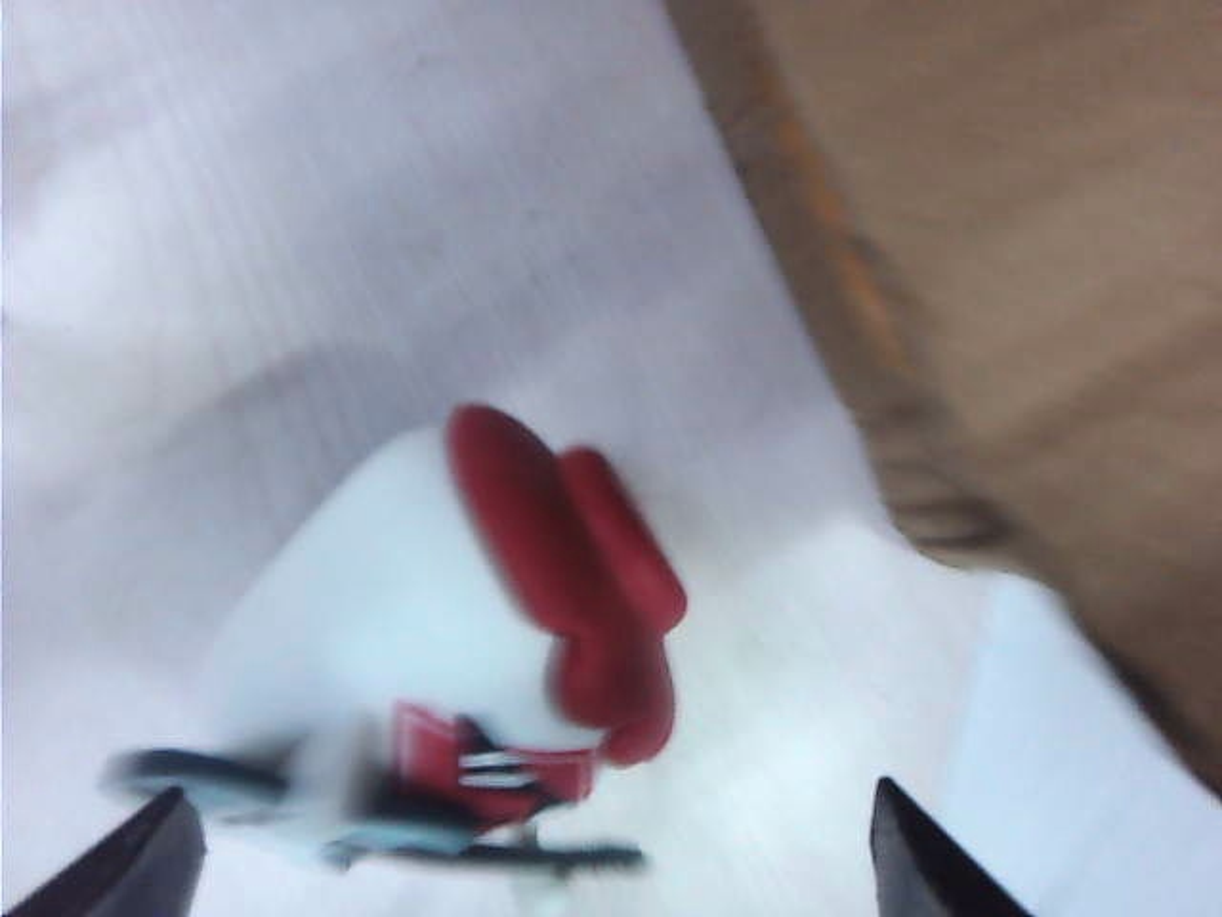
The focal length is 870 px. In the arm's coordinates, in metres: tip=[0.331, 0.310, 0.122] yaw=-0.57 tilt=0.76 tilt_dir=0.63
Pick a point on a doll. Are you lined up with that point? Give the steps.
Doll: pixel (449, 650)
Where the gripper would land if lowered straight down: (503, 754)
Error right in the picture ≈ -0.007 m
Error up in the picture ≈ 0.013 m
Picture right, in the arm's axes = (cos(yaw), sin(yaw)) = (cos(-0.57), sin(-0.57)) = (0.842, -0.540)
Picture up, in the arm's axes = (-sin(yaw), cos(yaw)) = (0.540, 0.842)
Move = error right * picture right + error up * picture up = -0.007 * (0.842, -0.540) + 0.013 * (0.540, 0.842) = (0.001, 0.015) m
Target = tip + move = (0.331, 0.310) + (0.001, 0.015) = (0.332, 0.325) m
Distance to move = sqrt(0.001^2 + 0.015^2) = 0.015 m
Lined up (within 0.02 m)? 0.015 < 0.02, so yes
